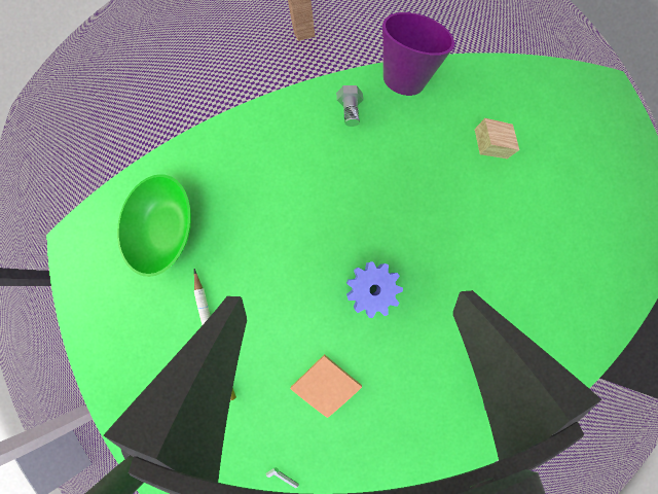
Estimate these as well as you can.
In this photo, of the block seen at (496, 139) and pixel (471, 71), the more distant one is pixel (471, 71).
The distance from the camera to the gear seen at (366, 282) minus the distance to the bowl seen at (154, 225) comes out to -33 mm.
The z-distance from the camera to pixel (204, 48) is 1130 mm.
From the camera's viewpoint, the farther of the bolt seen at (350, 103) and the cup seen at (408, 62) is the bolt.
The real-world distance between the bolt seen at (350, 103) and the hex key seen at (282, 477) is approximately 424 mm.
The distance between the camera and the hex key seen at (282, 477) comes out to 214 mm.
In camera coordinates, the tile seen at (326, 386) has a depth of 226 mm.
